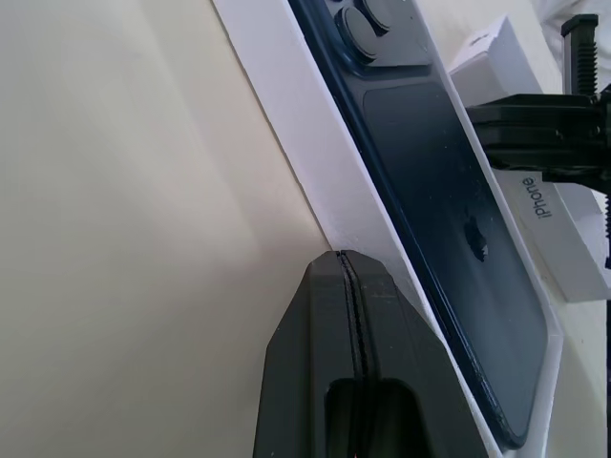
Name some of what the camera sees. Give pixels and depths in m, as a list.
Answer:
- white box (315,182): 0.101 m

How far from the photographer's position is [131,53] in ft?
0.284

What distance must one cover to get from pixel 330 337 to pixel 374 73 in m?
0.075

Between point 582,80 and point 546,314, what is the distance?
4.55 inches

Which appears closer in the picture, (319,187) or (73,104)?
(73,104)

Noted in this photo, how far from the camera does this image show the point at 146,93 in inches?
3.40

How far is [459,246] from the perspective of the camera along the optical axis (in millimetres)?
109

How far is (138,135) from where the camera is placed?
0.270ft

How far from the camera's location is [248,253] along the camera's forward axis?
0.303ft

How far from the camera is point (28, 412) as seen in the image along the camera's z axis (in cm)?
6.0

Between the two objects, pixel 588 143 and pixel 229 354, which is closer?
pixel 229 354

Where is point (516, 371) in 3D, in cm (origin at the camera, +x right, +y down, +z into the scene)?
(6.4, 4.3, 11.2)

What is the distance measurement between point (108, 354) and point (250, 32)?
3.29 inches

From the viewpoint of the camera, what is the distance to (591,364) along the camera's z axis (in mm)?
268

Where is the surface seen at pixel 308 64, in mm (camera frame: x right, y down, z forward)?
(1, -41, 92)

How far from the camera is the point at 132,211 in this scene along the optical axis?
7.7cm

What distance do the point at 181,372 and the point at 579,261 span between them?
0.270 m

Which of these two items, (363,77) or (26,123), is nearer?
(26,123)
